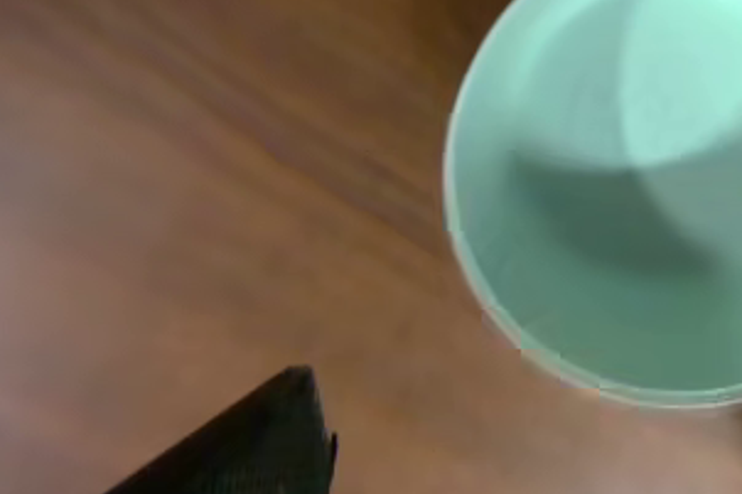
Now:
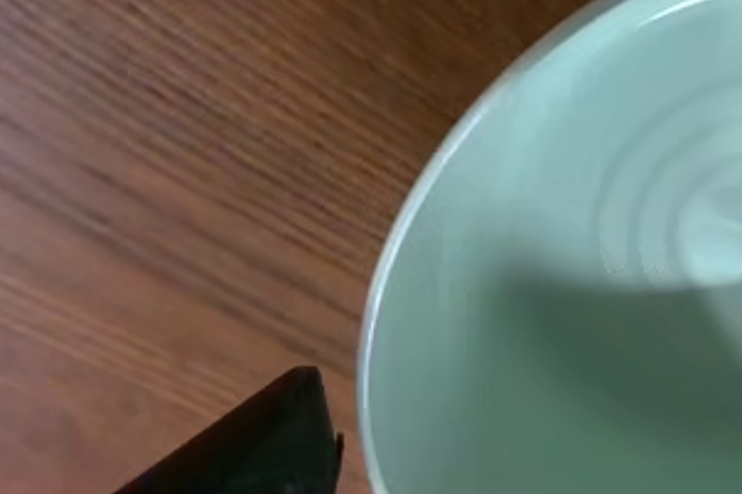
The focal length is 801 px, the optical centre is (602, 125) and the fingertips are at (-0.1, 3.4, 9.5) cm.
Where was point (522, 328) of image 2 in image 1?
[529, 198]
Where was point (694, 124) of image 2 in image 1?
[625, 62]
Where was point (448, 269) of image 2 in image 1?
[483, 158]
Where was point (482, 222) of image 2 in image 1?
[500, 127]
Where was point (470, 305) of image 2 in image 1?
[498, 183]
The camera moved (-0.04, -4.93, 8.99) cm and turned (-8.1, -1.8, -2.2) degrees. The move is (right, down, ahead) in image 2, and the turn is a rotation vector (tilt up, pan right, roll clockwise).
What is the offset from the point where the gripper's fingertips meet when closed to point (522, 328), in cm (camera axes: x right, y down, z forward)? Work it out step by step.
Match in image 1: (529, 198)
Lens distortion: small
Without the rotation = (529, 198) rotated by (8.1, 1.8, 2.2) degrees = (554, 82)
Disparity in y = 82 - 328 = -246 px
Pixels from centre = 82 - 125 = -43 px
Depth = (focal length * move down - pixels from centre * move ahead) / disparity = (801 * (-4.93) - (-43) * 8.99) / (-246) = (-3948.93 - (-386.57)) / (-246) = -3562.36 / (-246) = 14.5 cm
Right of the camera = (x - centre x) * depth / focal length = (522 - 602) * 14.5 / 801 = -1.4 cm
Down from the camera = (y - centre y) * depth / focal length = (328 - 125) * 14.5 / 801 = 3.7 cm
From the fingertips = (right, down, depth) - fingertips = (-1.4, 3.7, 14.5) - (-0.1, 3.4, 9.5) = (-1.3, 0.3, 5.0) cm
Is that point where the fingertips would close? no
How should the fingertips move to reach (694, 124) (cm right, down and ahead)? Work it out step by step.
Match in image 1: (625, 62)
Lens distortion: small
Without the rotation = (625, 62) rotated by (8.1, 1.8, 2.2) degrees = (656, -53)
Disparity in y = -53 - 124 = -177 px
Pixels from centre = -53 - 125 = -178 px
Depth = (focal length * move down - pixels from centre * move ahead) / disparity = (801 * (-4.93) - (-178) * 8.99) / (-177) = (-3948.93 - (-1600.22)) / (-177) = -2348.71 / (-177) = 13.3 cm
Right of the camera = (x - centre x) * depth / focal length = (694 - 602) * 13.3 / 801 = 1.5 cm
Down from the camera = (y - centre y) * depth / focal length = (124 - 125) * 13.3 / 801 = 0.0 cm
From the fingertips = (right, down, depth) - fingertips = (1.5, 0.0, 13.3) - (-0.1, 3.4, 9.5) = (1.6, -3.4, 3.8) cm
Is that point where the fingertips would close? no
